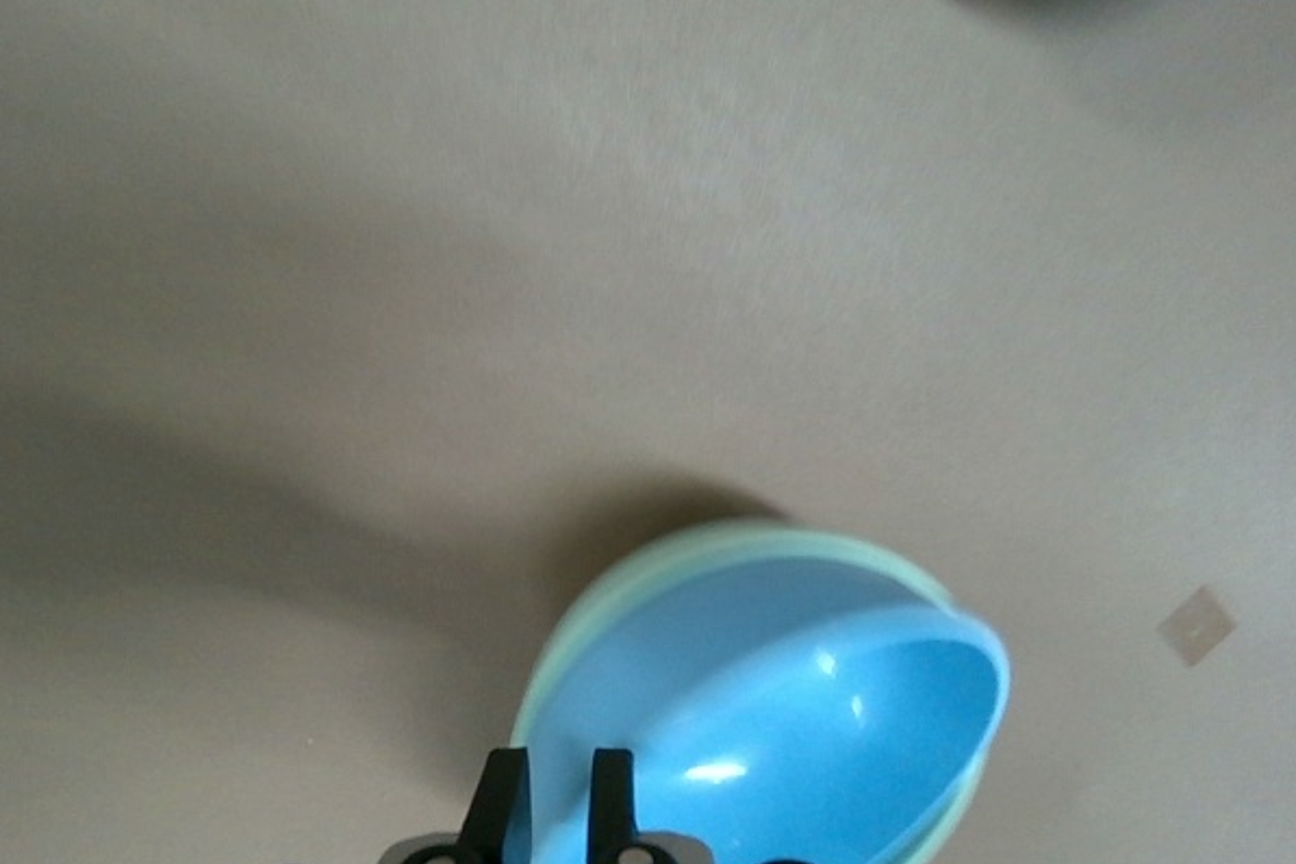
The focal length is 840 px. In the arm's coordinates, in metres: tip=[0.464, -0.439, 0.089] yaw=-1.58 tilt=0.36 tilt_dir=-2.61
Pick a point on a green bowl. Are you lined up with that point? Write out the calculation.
Green bowl: pixel (569, 678)
Going straight down, the gripper lands at: (560, 779)
Error right in the picture ≈ 0.007 m
Error up in the picture ≈ 0.001 m
Picture right, in the arm's axes = (cos(yaw), sin(yaw)) = (cos(-1.58), sin(-1.58)) = (-0.009, -1.000)
Picture up, in the arm's axes = (-sin(yaw), cos(yaw)) = (1.000, -0.009)
Move = error right * picture right + error up * picture up = 0.007 * (-0.009, -1.000) + 0.001 * (1.000, -0.009) = (0.001, -0.007) m
New position = tip + move = (0.464, -0.439) + (0.001, -0.007) = (0.465, -0.446) m
Distance to move = sqrt(0.001^2 + (-0.007)^2) = 0.007 m
Lined up (within 0.02 m)? 0.007 < 0.02, so yes
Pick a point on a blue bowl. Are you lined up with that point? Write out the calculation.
Blue bowl: pixel (784, 743)
Going straight down, the gripper lands at: (560, 779)
Error right in the picture ≈ 0.073 m
Error up in the picture ≈ -0.052 m, after correcting for the viewing angle (in raw pixels, the point is above the landing spot)
Picture right, in the arm's axes = (cos(yaw), sin(yaw)) = (cos(-1.58), sin(-1.58)) = (-0.009, -1.000)
Picture up, in the arm's axes = (-sin(yaw), cos(yaw)) = (1.000, -0.009)
Move = error right * picture right + error up * picture up = 0.073 * (-0.009, -1.000) + (-0.052) * (1.000, -0.009) = (-0.053, -0.073) m
New position = tip + move = (0.464, -0.439) + (-0.053, -0.073) = (0.411, -0.512) m
Distance to move = sqrt((-0.053)^2 + (-0.073)^2) = 0.090 m
Lined up (within 0.02 m)? 0.090 >= 0.02, so no
